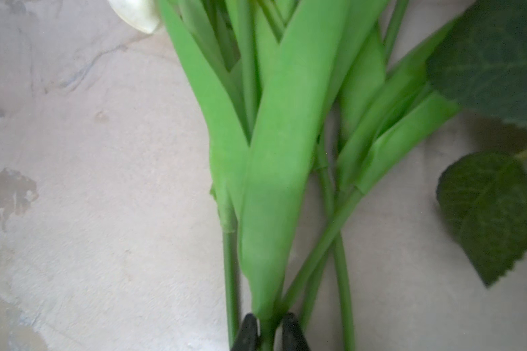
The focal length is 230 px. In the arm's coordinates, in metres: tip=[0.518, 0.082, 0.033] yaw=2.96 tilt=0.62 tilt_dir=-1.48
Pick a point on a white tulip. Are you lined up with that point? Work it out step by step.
White tulip: pixel (142, 19)
Where the gripper would land if lowered vertically: (268, 330)
Error right in the picture ≈ -0.060 m
Error up in the picture ≈ 0.133 m
Picture right, in the arm's axes = (cos(yaw), sin(yaw)) = (cos(2.96), sin(2.96)) = (-0.984, 0.181)
Picture up, in the arm's axes = (-sin(yaw), cos(yaw)) = (-0.181, -0.984)
Move = error right × picture right + error up × picture up = -0.060 × (-0.984, 0.181) + 0.133 × (-0.181, -0.984) = (0.035, -0.142) m
New position = tip + move = (0.518, 0.082) + (0.035, -0.142) = (0.553, -0.060) m
Length of the move = √(0.035² + (-0.142)²) = 0.146 m
Lined up (within 0.02 m)? 0.146 ≥ 0.02, so no
